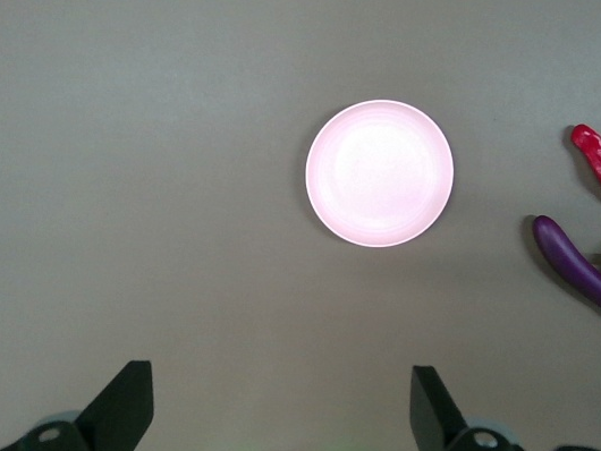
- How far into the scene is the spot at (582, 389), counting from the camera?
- Around 0.664 m.
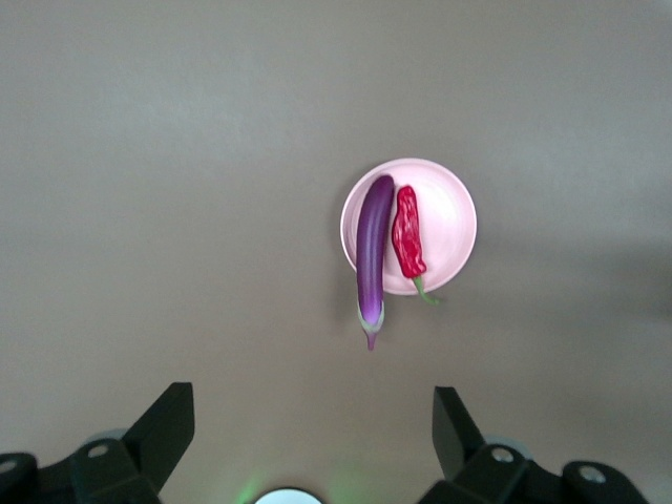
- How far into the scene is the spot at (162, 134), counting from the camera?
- Around 0.593 m.
